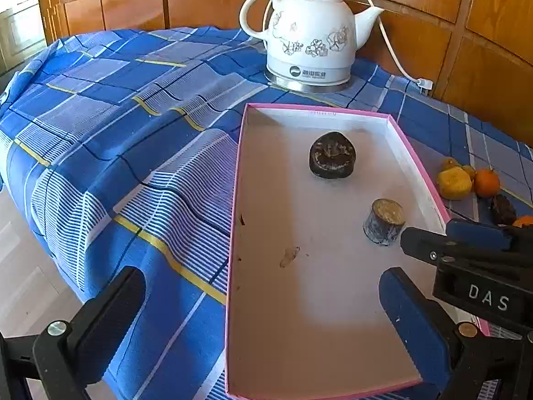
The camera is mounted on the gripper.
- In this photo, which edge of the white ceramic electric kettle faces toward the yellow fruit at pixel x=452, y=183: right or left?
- Right.
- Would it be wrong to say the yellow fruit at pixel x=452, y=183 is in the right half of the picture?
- No.
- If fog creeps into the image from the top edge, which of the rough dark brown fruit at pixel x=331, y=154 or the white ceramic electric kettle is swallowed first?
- The white ceramic electric kettle.
